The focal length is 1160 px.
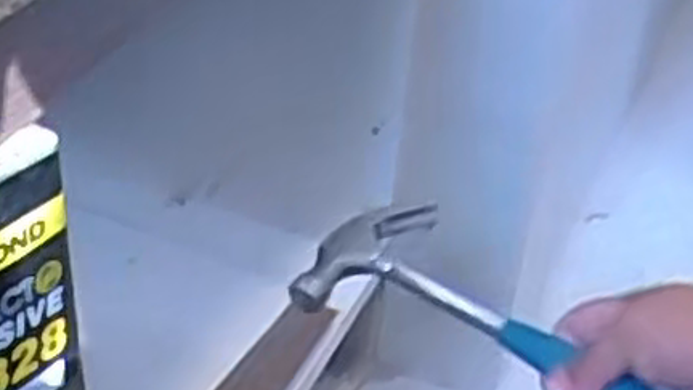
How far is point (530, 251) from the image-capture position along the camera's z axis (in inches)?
51.94

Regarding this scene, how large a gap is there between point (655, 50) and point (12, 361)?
977 millimetres

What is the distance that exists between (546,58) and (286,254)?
14.50 inches

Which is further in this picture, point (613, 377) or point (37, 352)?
point (37, 352)

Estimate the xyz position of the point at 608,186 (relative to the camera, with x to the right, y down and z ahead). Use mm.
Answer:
(301, -7, 1403)

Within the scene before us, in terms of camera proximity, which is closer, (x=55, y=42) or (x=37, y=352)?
(x=55, y=42)

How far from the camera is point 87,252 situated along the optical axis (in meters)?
0.933

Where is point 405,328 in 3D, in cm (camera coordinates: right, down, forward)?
(5.7, 13.1, 115.2)

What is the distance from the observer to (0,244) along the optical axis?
0.664 m

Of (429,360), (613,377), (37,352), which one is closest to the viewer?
(613,377)

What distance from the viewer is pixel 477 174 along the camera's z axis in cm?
121.3

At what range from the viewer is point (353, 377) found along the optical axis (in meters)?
1.131

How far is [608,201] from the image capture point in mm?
1406

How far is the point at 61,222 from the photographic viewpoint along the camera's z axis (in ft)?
2.293

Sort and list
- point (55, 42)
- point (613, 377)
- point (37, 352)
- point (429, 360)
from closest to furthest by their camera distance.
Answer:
point (55, 42), point (613, 377), point (37, 352), point (429, 360)

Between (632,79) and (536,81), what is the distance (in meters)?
0.234

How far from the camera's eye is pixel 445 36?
106.6 centimetres

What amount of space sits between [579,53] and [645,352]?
2.336 feet

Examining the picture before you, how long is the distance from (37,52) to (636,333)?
1.130ft

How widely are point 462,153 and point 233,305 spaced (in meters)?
0.318

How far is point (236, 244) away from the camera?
1.026 meters

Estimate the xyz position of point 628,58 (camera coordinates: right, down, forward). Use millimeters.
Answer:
(319, -154, 1399)
